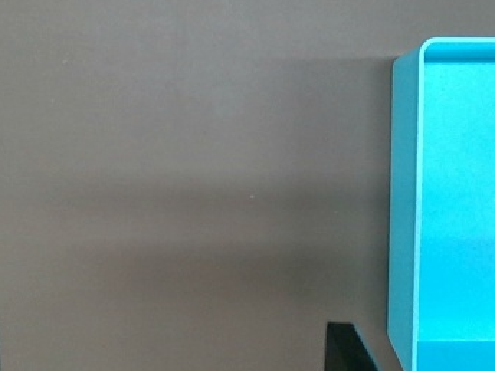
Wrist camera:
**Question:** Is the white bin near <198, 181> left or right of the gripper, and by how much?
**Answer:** I don't see the white bin anywhere in the frame.

**Question:** Forward distance along the gripper's axis, fingertips to the blue bin near <400, 204>?
**Answer:** 0.362 m.

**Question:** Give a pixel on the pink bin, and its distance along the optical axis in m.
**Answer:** I'd need a view that shows the pink bin, and this one doesn't.

